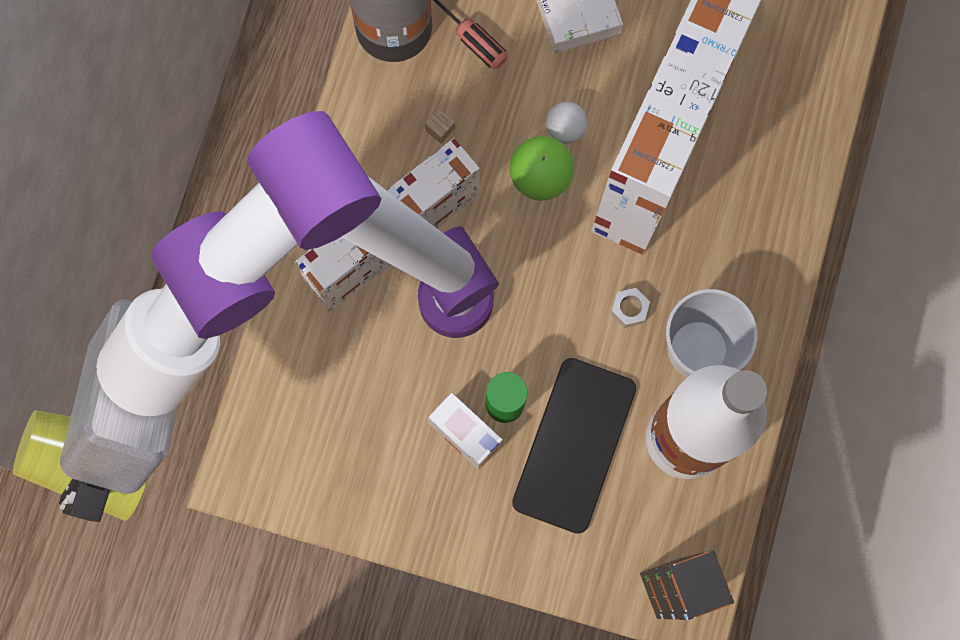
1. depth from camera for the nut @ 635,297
1.38 meters.
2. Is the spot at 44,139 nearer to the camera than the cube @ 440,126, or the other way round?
The cube @ 440,126.
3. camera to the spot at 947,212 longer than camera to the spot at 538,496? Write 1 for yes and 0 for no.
1
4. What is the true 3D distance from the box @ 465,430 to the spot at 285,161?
0.55 meters.
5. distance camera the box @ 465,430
1.32 meters.
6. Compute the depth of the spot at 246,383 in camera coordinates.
1.38 meters.
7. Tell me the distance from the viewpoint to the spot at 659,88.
1.22 meters.
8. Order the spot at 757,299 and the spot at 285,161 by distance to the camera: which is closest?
The spot at 285,161.
